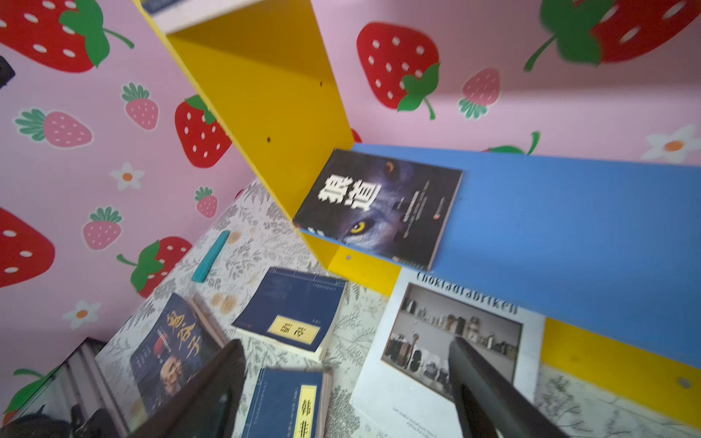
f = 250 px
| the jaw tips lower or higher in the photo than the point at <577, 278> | Lower. |
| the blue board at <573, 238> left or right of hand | Right. |
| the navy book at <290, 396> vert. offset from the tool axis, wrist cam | 30.5 cm down. |
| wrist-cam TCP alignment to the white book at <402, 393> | 7.1 cm right, 23.2 cm down. |
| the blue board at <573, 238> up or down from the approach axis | Down. |
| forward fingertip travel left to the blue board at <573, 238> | 14.8 cm. |
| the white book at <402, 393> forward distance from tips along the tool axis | 11.3 cm. |
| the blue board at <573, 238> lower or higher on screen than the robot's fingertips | Higher. |
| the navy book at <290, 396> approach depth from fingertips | 15.1 cm. |
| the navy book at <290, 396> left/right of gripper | Left. |
